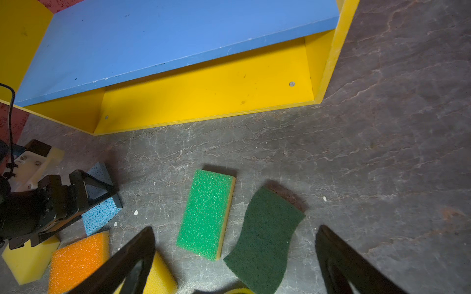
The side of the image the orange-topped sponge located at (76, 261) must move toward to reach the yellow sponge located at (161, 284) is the right.
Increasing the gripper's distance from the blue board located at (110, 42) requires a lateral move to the right.
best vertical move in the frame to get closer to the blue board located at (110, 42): up
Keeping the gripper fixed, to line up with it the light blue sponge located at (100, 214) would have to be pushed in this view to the right.
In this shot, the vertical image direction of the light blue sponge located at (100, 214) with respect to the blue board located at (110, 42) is down.
